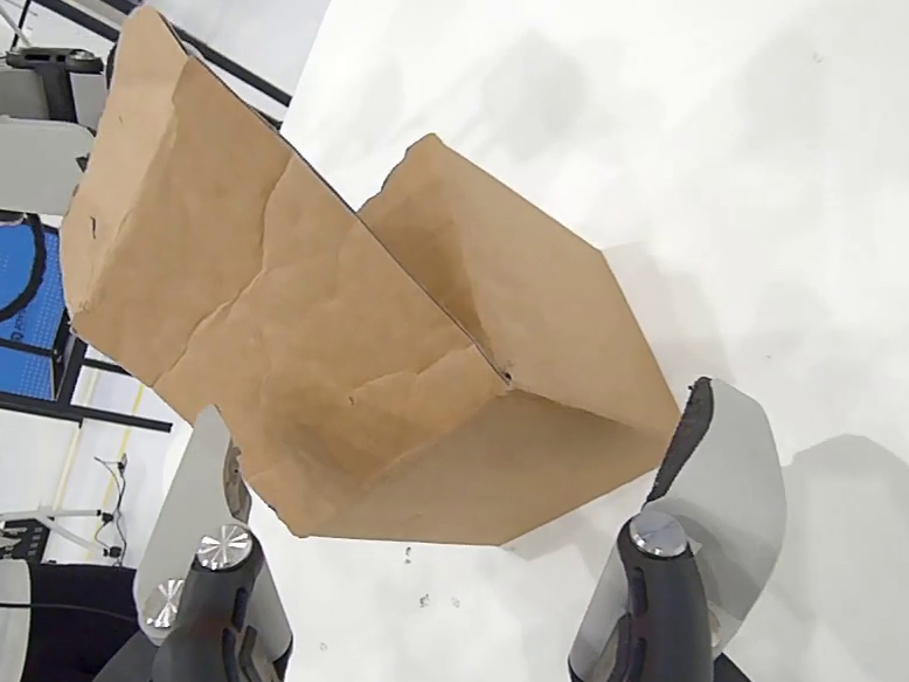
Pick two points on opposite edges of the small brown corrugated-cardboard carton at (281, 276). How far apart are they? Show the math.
Physical size ≈ 16.2 cm
Endpoints: (95, 146), (596, 496)
Apparent size = √((596 - 95)² + (496 - 146)²) = 611 px
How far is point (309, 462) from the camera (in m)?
0.140
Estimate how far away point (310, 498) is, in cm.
14.4
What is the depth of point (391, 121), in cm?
33.1
